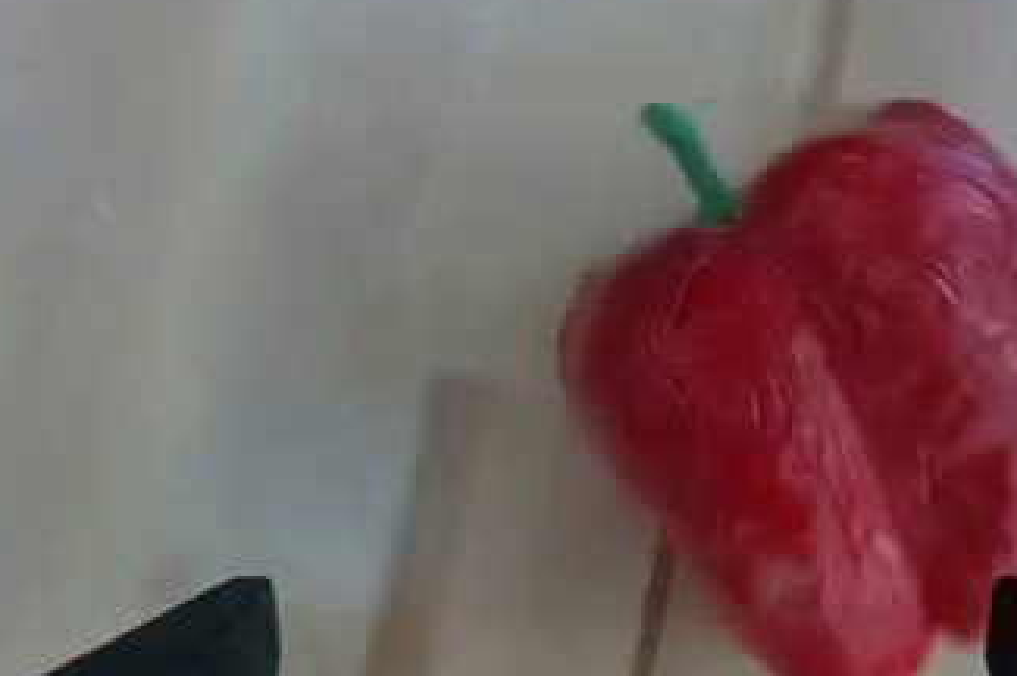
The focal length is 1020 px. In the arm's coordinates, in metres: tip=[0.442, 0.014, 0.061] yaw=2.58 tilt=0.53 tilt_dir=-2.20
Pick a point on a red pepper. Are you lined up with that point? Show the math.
Red pepper: pixel (812, 345)
Spot straight below the gripper: (607, 638)
Offset right in the picture: about 0.021 m
Offset up in the picture: about 0.036 m
Picture right, in the arm's axes = (cos(yaw), sin(yaw)) = (cos(2.58), sin(2.58)) = (-0.846, 0.533)
Picture up, in the arm's axes = (-sin(yaw), cos(yaw)) = (-0.533, -0.846)
Move = offset right * picture right + offset up * picture up = 0.021 * (-0.846, 0.533) + 0.036 * (-0.533, -0.846) = (-0.037, -0.019) m
New position = tip + move = (0.442, 0.014) + (-0.037, -0.019) = (0.405, -0.005) m
Length of the move = sqrt((-0.037)^2 + (-0.019)^2) = 0.042 m
Lined up (within 0.02 m)? 0.042 >= 0.02, so no
